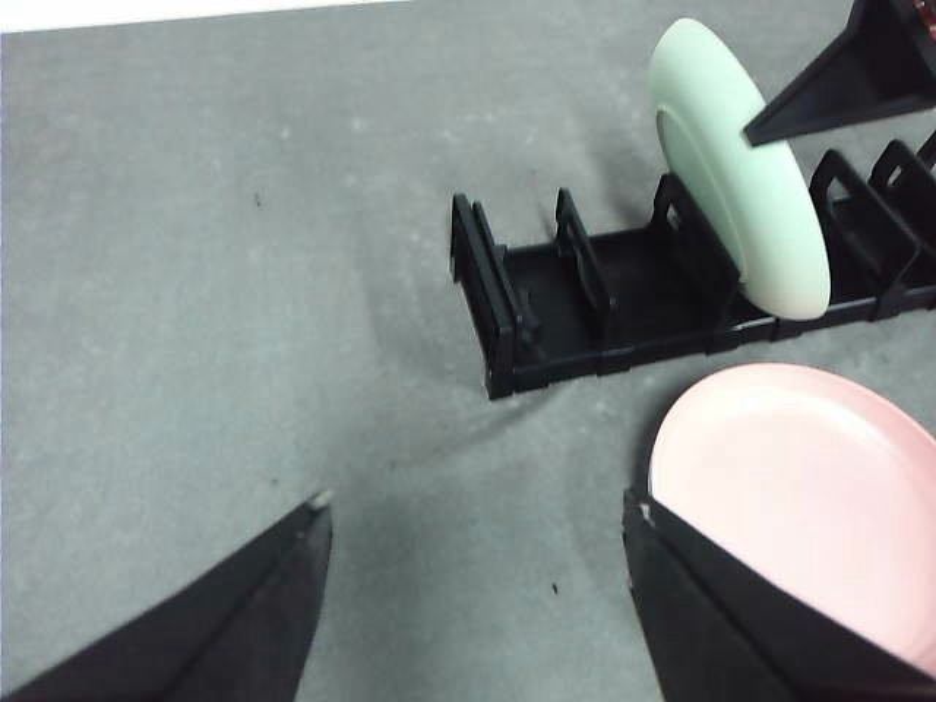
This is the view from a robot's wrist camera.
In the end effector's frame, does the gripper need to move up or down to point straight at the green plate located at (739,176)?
up
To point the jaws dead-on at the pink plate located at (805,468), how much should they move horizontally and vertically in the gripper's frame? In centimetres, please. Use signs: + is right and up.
21.0, -15.1
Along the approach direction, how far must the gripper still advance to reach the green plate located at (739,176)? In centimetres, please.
25.1
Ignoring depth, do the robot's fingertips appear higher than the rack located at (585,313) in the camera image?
no
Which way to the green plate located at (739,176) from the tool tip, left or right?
right
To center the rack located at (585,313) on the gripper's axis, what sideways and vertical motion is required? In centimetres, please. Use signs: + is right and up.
7.6, -7.1
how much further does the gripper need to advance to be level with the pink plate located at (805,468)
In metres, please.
0.273
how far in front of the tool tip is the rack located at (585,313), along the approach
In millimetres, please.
355
